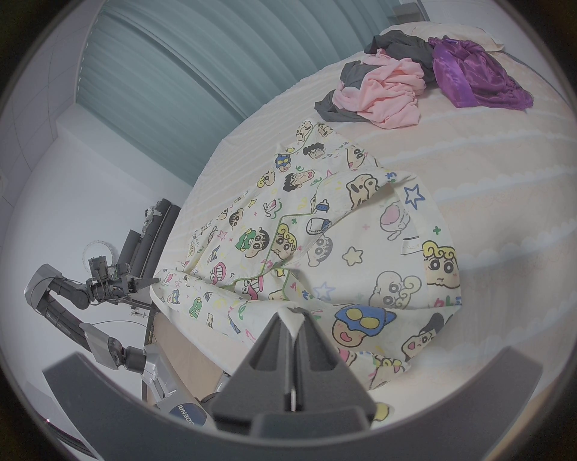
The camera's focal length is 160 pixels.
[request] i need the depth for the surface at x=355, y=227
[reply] about 18.1 cm
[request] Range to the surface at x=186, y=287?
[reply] about 30.8 cm
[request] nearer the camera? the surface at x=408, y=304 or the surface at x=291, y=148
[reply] the surface at x=408, y=304
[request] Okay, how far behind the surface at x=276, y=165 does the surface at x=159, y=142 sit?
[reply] about 121.8 cm
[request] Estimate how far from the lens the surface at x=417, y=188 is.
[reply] about 13.0 cm
